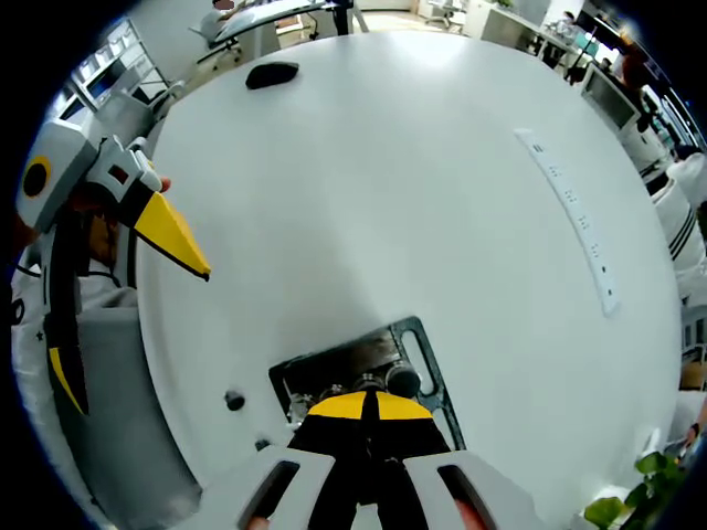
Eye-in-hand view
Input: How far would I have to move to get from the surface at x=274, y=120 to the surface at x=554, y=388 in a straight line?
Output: 0.473 metres
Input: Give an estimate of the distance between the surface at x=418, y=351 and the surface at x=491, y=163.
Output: 0.231 metres
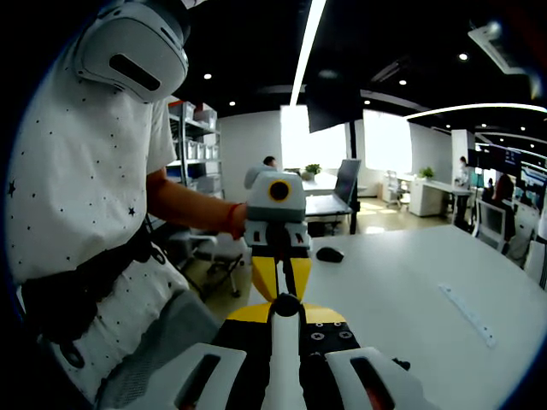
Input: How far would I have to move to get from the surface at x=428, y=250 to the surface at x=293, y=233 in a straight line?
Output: 0.712 metres
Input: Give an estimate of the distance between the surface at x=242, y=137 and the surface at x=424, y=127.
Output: 5.385 metres
